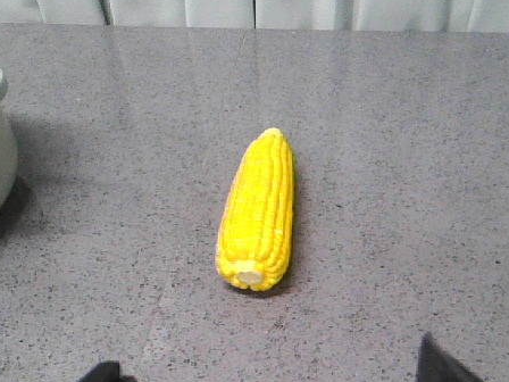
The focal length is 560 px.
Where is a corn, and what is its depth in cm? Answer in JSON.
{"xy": [256, 227], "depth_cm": 37.5}
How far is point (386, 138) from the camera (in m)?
0.54
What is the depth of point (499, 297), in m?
0.38
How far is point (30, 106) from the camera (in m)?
0.59
